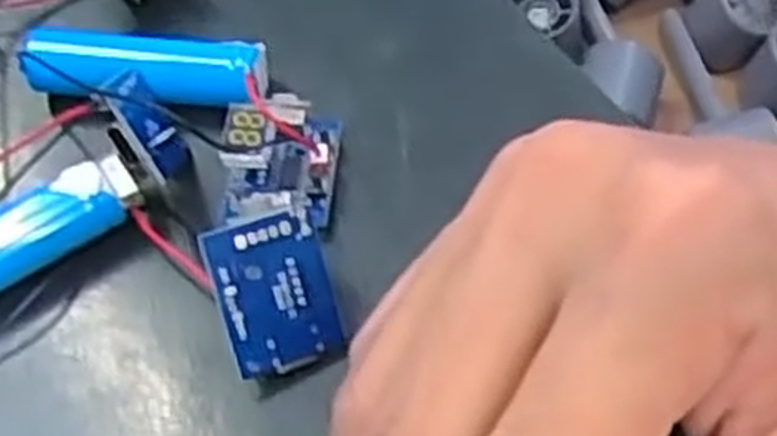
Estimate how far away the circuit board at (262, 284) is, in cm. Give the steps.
Endpoints: (250, 218), (298, 368)
True size ≈ 3.0 cm
Size in the image = √((298 - 250)² + (368 - 218)²) = 157 px
Focal length ≈ 1110 px
Depth = focal length × true size / size in the image = 1110 × 3.0 / 157 = 21.2 cm
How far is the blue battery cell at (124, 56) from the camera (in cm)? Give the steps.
Endpoints: (19, 59), (269, 76)
True size ≈ 5.6 cm
Size in the image = √((269 - 19)² + (76 - 59)²) = 251 px
Depth = focal length × true size / size in the image = 1110 × 5.6 / 251 = 24.8 cm
